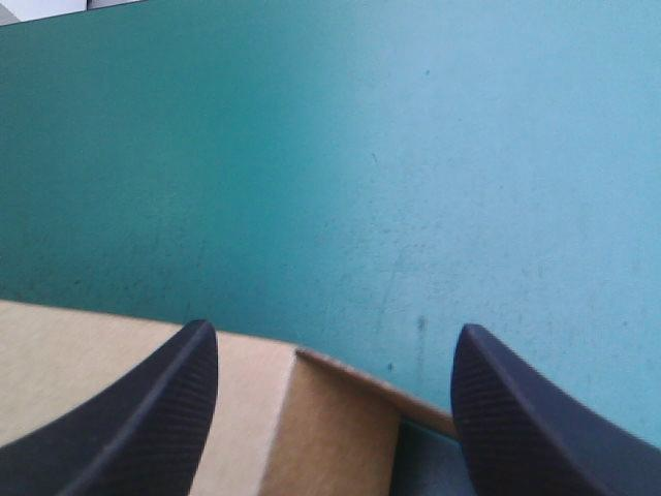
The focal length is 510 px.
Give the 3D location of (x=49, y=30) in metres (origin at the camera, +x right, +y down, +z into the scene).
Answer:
(-0.324, -0.224, 0.594)

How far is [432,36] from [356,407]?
0.33m

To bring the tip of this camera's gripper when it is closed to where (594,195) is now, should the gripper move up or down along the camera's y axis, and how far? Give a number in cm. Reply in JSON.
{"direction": "up", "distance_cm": 5.3}

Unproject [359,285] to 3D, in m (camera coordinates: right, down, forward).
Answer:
(0.024, 0.048, 0.397)

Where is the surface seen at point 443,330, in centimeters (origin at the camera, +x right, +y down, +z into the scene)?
(8.3, 7.7, 37.0)

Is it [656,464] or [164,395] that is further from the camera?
[164,395]

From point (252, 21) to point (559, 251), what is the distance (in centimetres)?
36.3

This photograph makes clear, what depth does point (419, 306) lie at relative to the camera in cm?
38.0

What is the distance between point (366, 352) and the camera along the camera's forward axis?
1.242 ft

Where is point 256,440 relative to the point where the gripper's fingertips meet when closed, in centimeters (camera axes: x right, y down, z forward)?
(-3.0, 5.2, 7.7)

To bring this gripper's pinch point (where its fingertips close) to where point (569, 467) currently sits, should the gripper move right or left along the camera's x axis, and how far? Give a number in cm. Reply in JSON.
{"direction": "right", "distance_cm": 3.0}

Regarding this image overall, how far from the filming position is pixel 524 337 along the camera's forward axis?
1.164 feet

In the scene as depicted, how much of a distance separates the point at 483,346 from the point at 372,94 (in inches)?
14.82

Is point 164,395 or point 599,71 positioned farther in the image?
point 599,71

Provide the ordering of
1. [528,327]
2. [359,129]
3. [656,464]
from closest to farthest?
1. [656,464]
2. [528,327]
3. [359,129]

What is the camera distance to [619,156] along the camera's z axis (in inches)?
14.92

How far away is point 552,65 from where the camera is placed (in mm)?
418

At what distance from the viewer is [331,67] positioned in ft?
1.56

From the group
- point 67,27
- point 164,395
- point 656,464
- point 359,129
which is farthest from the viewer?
point 67,27

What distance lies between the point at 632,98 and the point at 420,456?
1.005ft

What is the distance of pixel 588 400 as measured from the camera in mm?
332

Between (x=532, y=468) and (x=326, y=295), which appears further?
(x=326, y=295)

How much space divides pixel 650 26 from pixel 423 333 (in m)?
0.30

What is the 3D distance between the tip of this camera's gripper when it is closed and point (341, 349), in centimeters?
26.8

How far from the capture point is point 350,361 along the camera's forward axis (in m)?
0.38

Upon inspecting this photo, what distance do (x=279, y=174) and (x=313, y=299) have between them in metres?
0.12

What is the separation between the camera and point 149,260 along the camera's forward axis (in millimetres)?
453
